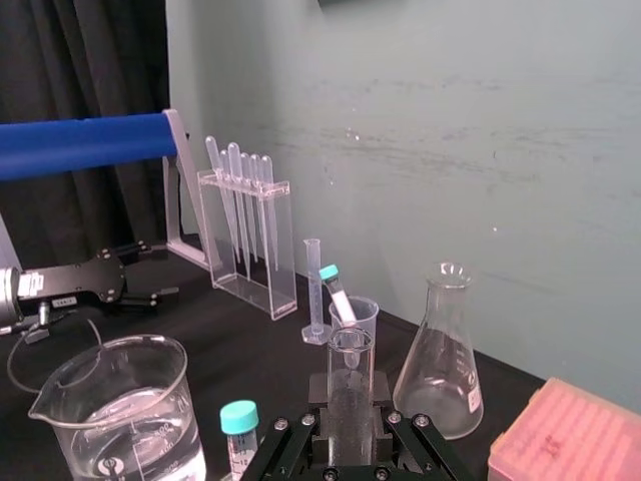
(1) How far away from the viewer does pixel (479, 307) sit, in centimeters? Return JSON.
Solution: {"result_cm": 76.0}
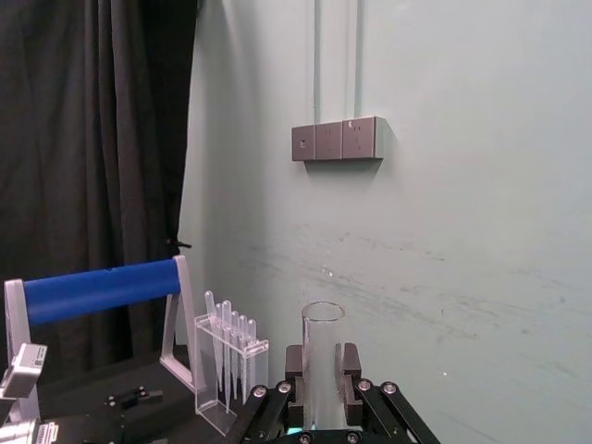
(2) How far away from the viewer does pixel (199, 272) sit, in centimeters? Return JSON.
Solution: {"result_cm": 155.3}
